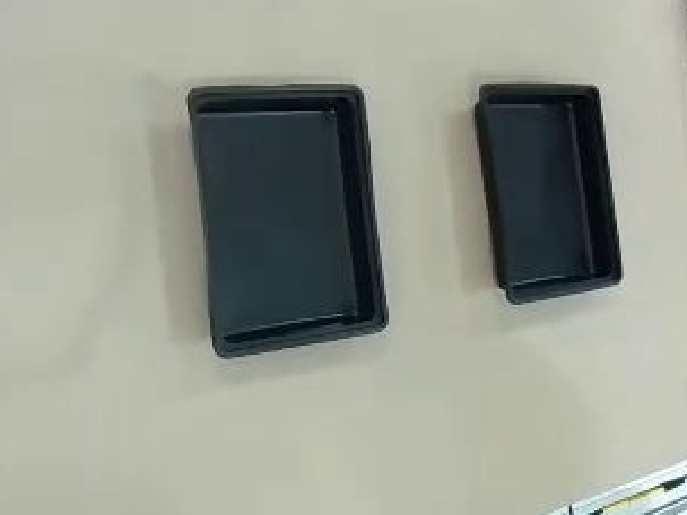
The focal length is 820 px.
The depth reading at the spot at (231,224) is 60 cm.
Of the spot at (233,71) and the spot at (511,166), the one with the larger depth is the spot at (511,166).
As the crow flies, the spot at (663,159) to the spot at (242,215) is 46 cm.
